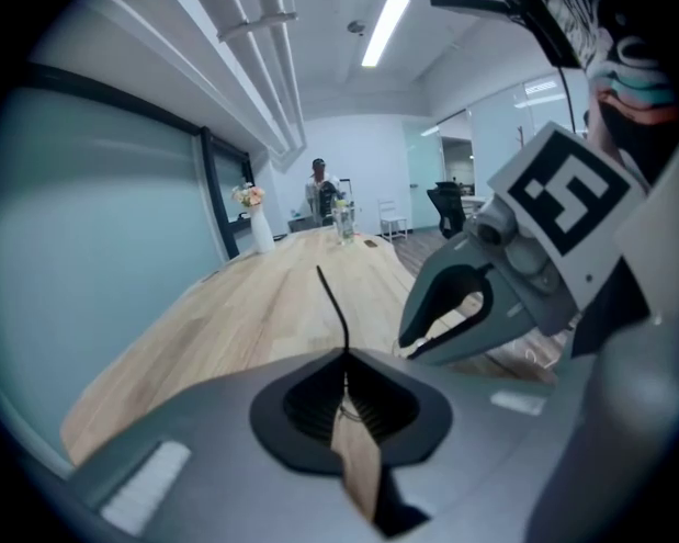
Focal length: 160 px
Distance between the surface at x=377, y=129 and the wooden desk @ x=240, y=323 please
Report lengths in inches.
Roughly 148.1 in.
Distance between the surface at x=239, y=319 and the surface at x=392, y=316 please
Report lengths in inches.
Roughly 11.0 in.
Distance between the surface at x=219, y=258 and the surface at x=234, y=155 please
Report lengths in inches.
Roughly 47.6 in.
